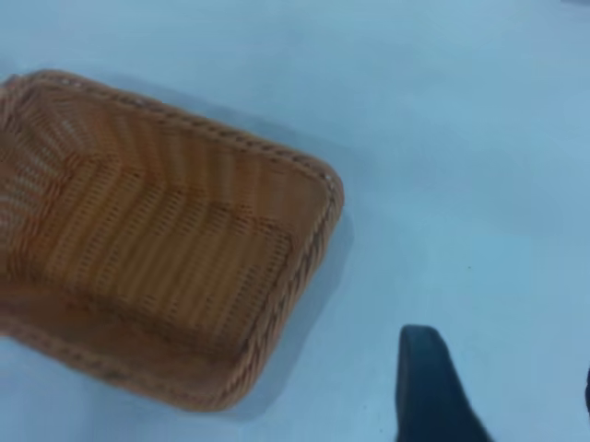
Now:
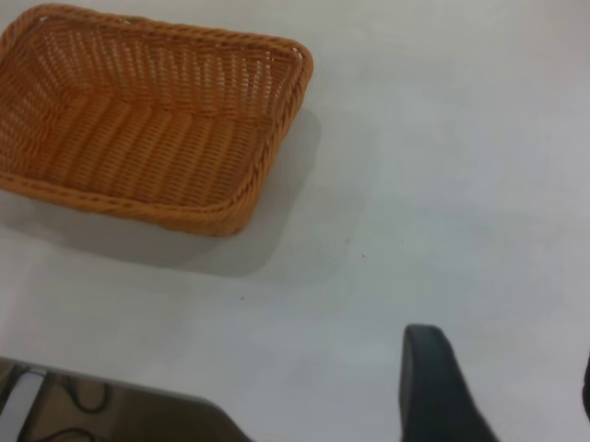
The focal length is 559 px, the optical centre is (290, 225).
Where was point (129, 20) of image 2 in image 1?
[140, 99]
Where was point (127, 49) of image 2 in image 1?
[137, 129]
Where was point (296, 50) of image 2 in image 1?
[328, 177]
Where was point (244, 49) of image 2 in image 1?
[267, 161]
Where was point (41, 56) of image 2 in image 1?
[42, 125]
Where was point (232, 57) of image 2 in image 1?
[253, 164]
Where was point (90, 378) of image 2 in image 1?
out of view
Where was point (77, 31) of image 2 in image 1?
[82, 103]
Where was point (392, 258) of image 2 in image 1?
hidden
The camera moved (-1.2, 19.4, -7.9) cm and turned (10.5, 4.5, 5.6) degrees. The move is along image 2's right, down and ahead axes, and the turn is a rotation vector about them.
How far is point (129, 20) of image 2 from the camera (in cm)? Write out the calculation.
Same point in image 1: (140, 99)
Lens distortion: small
Corrected for the turn = (140, 99) rotated by (-10.5, -4.5, -5.6) degrees = (89, 219)
Parallax in y = 219 - 20 = 199 px
Pixels from centre = 219 - 225 = -6 px
Depth = (focal length * move down - pixels from centre * move ahead) / parallax = (559 * 19.4 - (-6) * (-7.9)) / 199 = (10844.6 - 47.4) / 199 = 10797.2 / 199 = 54.3 cm
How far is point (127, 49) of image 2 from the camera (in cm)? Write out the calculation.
Same point in image 1: (137, 129)
Lens distortion: small
Corrected for the turn = (137, 129) rotated by (-10.5, -4.5, -5.6) degrees = (87, 249)
Parallax in y = 249 - 49 = 200 px
Pixels from centre = 249 - 225 = 24 px
Depth = (focal length * move down - pixels from centre * move ahead) / parallax = (559 * 19.4 - 24 * (-7.9)) / 200 = (10844.6 - (-189.6)) / 200 = 11034.2 / 200 = 55.2 cm
